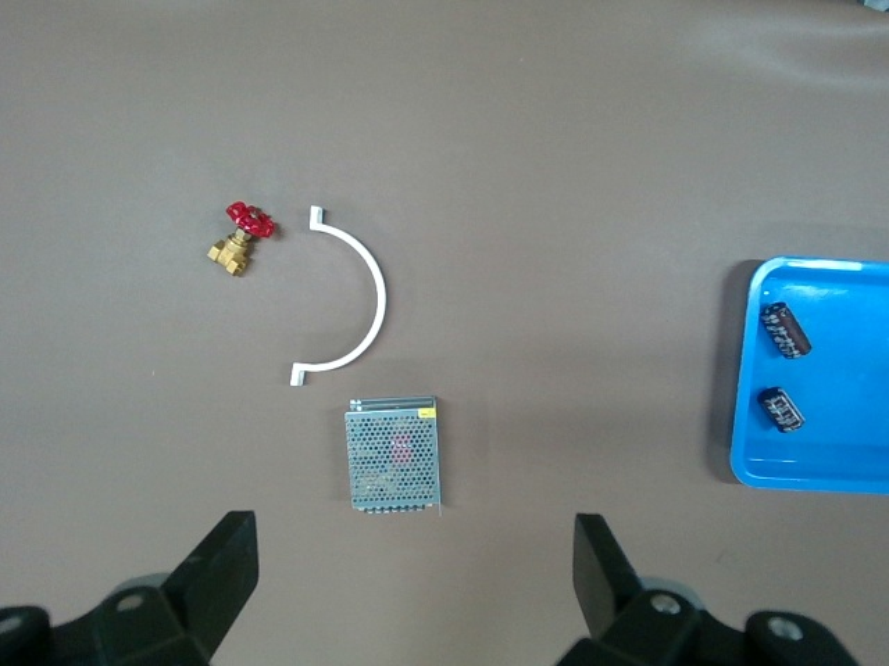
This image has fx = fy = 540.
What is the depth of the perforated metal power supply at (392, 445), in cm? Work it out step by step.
Real size ~ 12.5 cm
Edges: (390, 399), (395, 511)
Size in pixels = sqrt((395 - 390)**2 + (511 - 399)**2) = 112 px
Distance = focal length * real size / size in pixels = 540 * 12.5 / 112 = 60.3 cm
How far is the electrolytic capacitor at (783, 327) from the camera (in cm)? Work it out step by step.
Real size ~ 6.9 cm
Edges: (770, 306), (801, 357)
Size in pixels = sqrt((801 - 770)**2 + (357 - 306)**2) = 60 px
Distance = focal length * real size / size in pixels = 540 * 6.9 / 60 = 62.1 cm
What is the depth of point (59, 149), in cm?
58.6
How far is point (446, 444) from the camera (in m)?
0.628
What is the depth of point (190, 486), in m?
0.625
